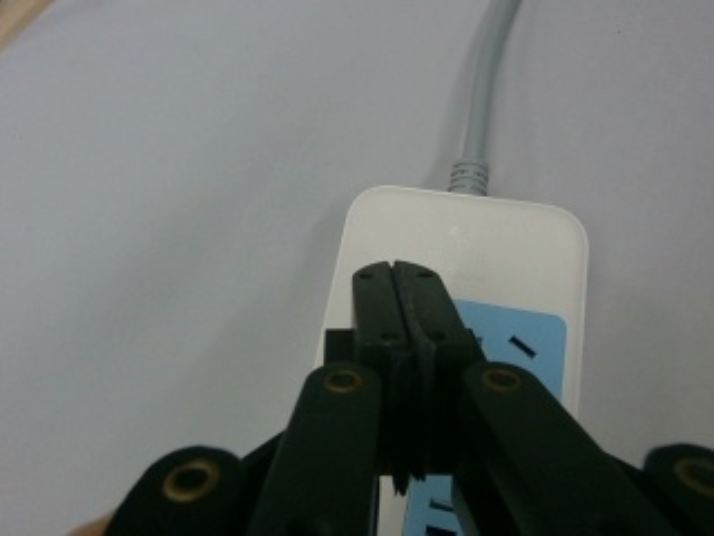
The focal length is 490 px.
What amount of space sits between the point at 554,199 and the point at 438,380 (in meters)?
0.123

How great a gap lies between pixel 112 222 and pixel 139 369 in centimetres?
6.2

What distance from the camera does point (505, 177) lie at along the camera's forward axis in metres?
0.181

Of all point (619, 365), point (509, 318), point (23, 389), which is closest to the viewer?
point (509, 318)

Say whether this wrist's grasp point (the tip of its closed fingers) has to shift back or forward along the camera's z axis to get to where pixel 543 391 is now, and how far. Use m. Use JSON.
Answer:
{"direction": "back", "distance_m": 0.044}

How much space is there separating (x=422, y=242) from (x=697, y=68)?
0.140 meters

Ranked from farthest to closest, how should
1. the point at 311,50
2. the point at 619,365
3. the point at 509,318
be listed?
the point at 311,50
the point at 619,365
the point at 509,318

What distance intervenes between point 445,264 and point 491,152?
0.068 m

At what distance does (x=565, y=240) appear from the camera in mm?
137

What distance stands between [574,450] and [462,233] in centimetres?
9.0

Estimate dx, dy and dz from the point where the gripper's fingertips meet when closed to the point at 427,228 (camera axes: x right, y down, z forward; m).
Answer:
(0.012, -0.019, 0.030)

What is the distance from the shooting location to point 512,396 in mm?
68

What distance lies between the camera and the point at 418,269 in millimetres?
112

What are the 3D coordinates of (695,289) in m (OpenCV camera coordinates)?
(0.112, 0.007, 0.160)

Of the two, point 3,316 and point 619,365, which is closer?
point 619,365

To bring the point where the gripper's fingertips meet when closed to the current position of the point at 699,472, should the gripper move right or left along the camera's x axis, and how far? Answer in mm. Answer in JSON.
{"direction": "right", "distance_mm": 31}

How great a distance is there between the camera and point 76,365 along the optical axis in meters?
0.176

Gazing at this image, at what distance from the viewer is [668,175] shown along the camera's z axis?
17.4 cm

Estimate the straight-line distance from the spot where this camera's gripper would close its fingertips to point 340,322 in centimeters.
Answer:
2.0

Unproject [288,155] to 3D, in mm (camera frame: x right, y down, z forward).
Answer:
(-27, -45, 193)

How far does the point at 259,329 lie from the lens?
0.172 m

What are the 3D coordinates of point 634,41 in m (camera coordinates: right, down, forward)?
(0.112, -0.091, 0.194)

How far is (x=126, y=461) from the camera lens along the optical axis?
0.536 ft

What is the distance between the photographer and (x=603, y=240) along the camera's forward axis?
16.9cm

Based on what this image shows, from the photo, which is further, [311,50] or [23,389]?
[311,50]

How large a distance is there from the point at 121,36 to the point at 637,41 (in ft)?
0.742
